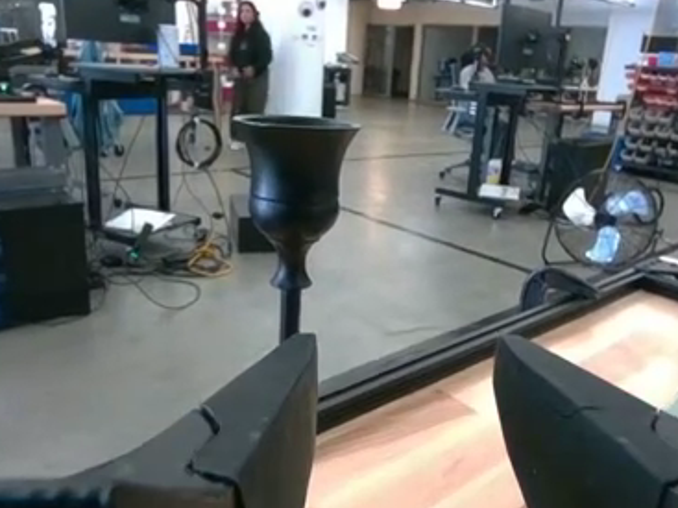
What's the distance from my viewpoint to the point at (534, 194)?
A: 3.7 metres
B: 5.7 metres
Answer: A
Can you tell me whether the point at (588, 193) or the point at (276, 39) is closer to the camera?
A: the point at (588, 193)
B: the point at (276, 39)
Answer: A
Between the point at (21, 248) and the point at (370, 12), how much farther out is the latter?
A: 3.7 metres
B: 2.4 metres
C: 1.5 metres
Answer: B
The point at (257, 388) or the point at (91, 254), farther from camera?
A: the point at (91, 254)
B: the point at (257, 388)
Answer: A
how far between the point at (21, 248) and the point at (534, 194)
A: 0.6 metres
B: 2.8 metres
C: 1.3 metres
D: 0.3 metres
Answer: B
How far is the point at (257, 388) away from the point at (588, 193)?
A: 3.5 metres
B: 0.8 metres
C: 7.2 metres
D: 1.7 metres
Answer: A
